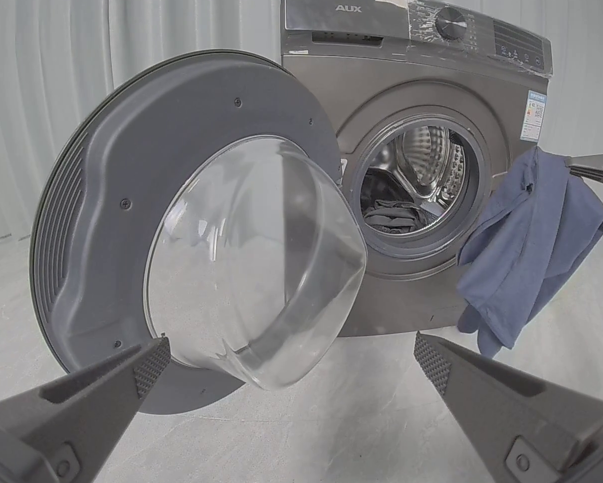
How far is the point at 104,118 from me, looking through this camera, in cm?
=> 13.4 cm.
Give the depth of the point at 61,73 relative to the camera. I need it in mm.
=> 651 mm.
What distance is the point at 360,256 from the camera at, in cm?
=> 35.9 cm.
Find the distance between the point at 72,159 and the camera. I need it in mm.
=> 130 mm.
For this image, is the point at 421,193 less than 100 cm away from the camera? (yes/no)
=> Yes.
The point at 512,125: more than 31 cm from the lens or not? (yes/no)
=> Yes.
